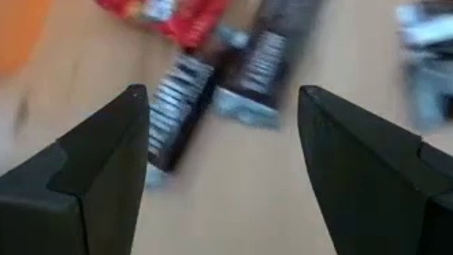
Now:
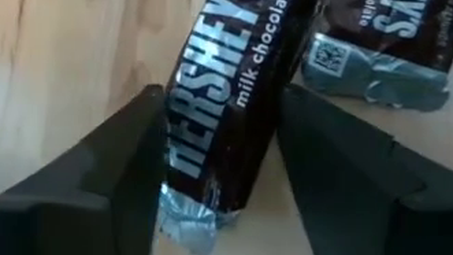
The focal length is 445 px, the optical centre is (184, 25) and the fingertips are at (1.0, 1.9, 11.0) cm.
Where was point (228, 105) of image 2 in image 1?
[175, 120]
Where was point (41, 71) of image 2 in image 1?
[83, 102]
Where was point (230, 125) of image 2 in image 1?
[174, 129]
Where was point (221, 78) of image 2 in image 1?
[174, 107]
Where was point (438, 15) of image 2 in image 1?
[276, 83]
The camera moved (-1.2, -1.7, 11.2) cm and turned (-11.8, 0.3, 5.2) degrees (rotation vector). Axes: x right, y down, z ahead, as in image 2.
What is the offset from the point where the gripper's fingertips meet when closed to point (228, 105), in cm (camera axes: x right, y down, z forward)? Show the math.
In image 1: (175, 120)
Lens distortion: small
Without the rotation = (175, 120) rotated by (11.8, -0.3, -5.2) degrees = (177, 28)
Parallax in y = 28 - 105 = -77 px
Pixels from centre = 28 - 25 = 3 px
Depth = (focal length · move down - pixels from centre · move ahead) / parallax = (445 · (-1.7) - 3 · 11.2) / (-77) = (-756.5 - 33.6) / (-77) = -790.1 / (-77) = 10.3 cm
Right of the camera = (x - centre x) · depth / focal length = (228 - 184) · 10.3 / 445 = 1.0 cm
Down from the camera = (y - centre y) · depth / focal length = (105 - 25) · 10.3 / 445 = 1.9 cm
From the fingertips = (right, down, depth) - fingertips = (1.0, 1.9, 10.3) - (1.0, 1.9, 11.0) = (0.0, 0.0, -0.7) cm
Between the fingers? yes
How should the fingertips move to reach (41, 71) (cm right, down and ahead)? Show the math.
In image 1: (83, 102)
Lens distortion: small
Without the rotation = (83, 102) rotated by (11.8, -0.3, -5.2) degrees = (85, 19)
Parallax in y = 19 - 71 = -52 px
Pixels from centre = 19 - 25 = -6 px
Depth = (focal length · move down - pixels from centre · move ahead) / parallax = (445 · (-1.7) - (-6) · 11.2) / (-52) = (-756.5 - (-67.2)) / (-52) = -689.3 / (-52) = 13.3 cm
Right of the camera = (x - centre x) · depth / focal length = (41 - 184) · 13.3 / 445 = -4.3 cm
Down from the camera = (y - centre y) · depth / focal length = (71 - 25) · 13.3 / 445 = 1.4 cm
From the fingertips = (right, down, depth) - fingertips = (-4.3, 1.4, 13.3) - (1.0, 1.9, 11.0) = (-5.3, -0.5, 2.3) cm
Between the fingers? no
